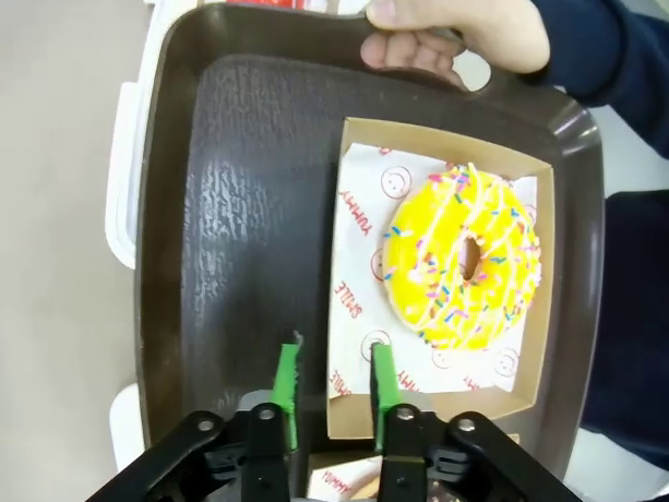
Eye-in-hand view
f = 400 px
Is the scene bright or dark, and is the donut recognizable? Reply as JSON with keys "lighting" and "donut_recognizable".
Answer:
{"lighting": "bright", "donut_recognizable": true}
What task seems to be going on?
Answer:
Handling boxed donuts on a tray
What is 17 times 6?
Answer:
102
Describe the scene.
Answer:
A dark tray holds an open cardboard box with a yellow-iced, sprinkled donut on printed paper. A person's hand rests at the tray's top edge, and part of another box shows at the bottom. A black gripper with green-lined fingers reaches in from below.
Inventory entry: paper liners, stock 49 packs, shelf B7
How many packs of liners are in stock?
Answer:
49 packs
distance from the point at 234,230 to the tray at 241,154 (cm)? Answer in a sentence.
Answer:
I get 3.9 cm.
